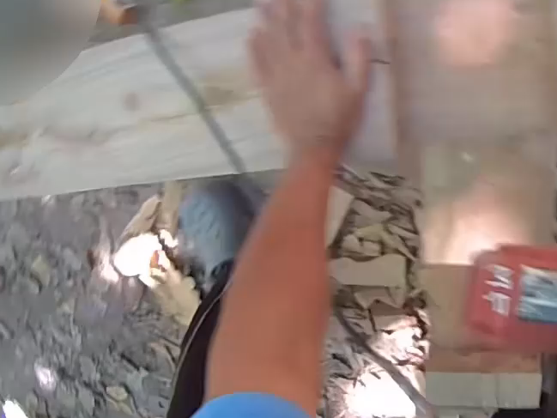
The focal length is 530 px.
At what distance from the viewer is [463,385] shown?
2.316ft

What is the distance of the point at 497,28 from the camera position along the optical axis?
0.498 m

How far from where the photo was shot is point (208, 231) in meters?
0.999

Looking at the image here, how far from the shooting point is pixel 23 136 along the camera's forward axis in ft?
2.220

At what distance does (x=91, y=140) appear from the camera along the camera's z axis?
25.25 inches

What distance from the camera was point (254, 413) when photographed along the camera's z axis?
0.873 ft

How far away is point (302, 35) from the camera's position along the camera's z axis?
489mm

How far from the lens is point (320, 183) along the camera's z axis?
1.466 ft

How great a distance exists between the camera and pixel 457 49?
1.750 ft
